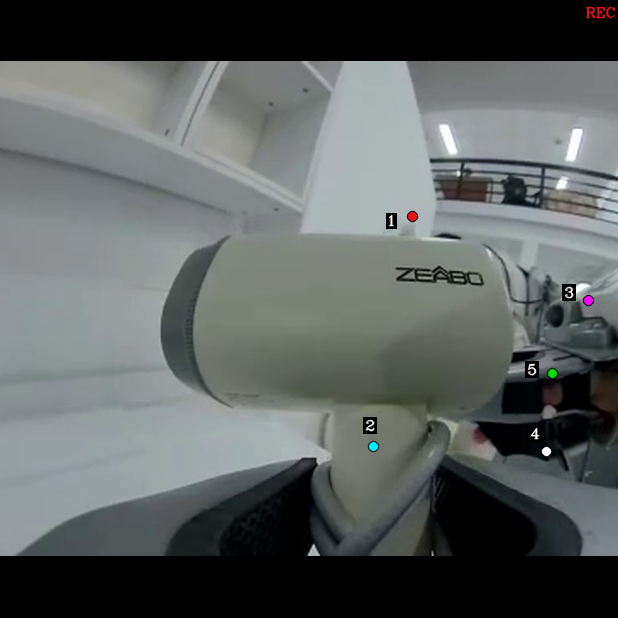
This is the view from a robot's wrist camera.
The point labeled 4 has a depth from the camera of 4.6 inches.
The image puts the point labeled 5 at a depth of 3.9 inches.
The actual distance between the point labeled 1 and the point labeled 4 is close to 68.9 inches.
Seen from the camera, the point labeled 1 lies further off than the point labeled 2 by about 61.3 inches.
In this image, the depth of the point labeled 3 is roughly 4.4 inches.
